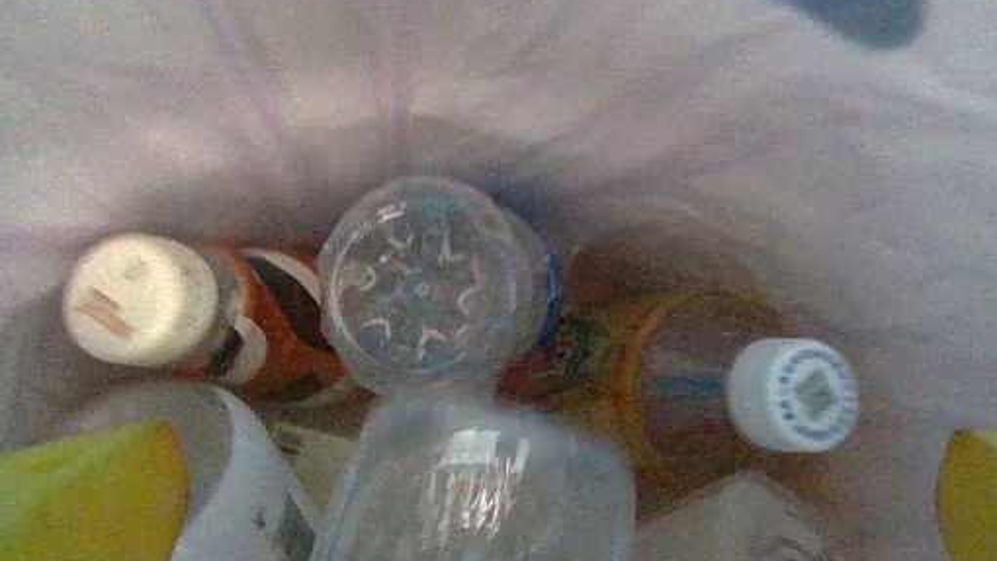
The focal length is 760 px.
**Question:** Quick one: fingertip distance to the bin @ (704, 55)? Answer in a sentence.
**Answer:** Measured at the fingertips, my distance to the bin @ (704, 55) is 13.0 centimetres.

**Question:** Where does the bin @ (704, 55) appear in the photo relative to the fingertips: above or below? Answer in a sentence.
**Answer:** The bin @ (704, 55) appears above the fingertips in the photo.

